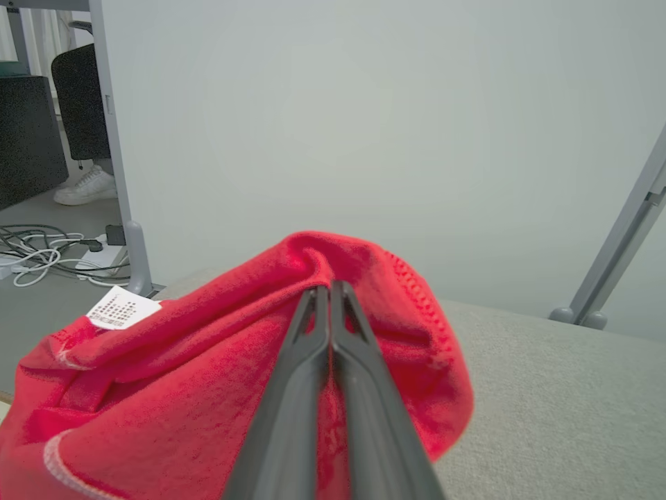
nearest pick (the computer case @ column 24, row 135, the spot at pixel column 647, row 359):
The spot at pixel column 647, row 359
the spot at pixel column 583, row 333 observed depth:
0.39 m
Distance (the spot at pixel column 173, row 197, the computer case @ column 24, row 135):
0.98 m
estimated depth of the spot at pixel column 173, row 197:
0.76 m
measured depth of the spot at pixel column 86, row 176:
1.53 m
the spot at pixel column 205, row 205 depth:
0.75 m
